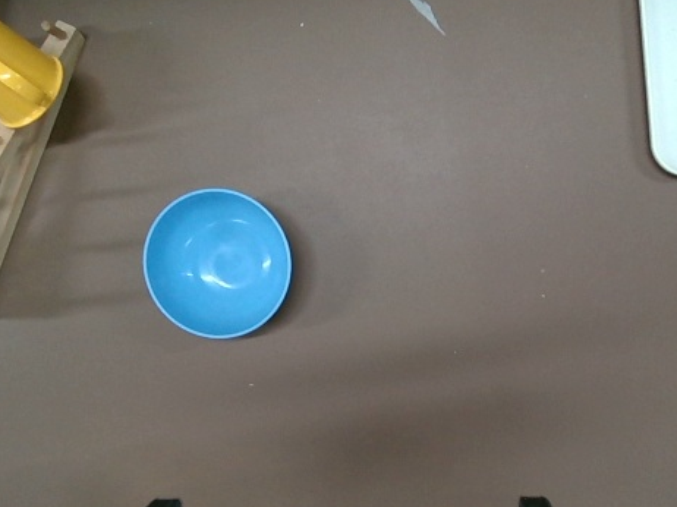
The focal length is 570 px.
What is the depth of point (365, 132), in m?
0.546
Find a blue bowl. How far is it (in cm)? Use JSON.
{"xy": [216, 251], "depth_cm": 54.9}
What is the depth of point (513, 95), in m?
0.538
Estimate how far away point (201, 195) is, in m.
0.512
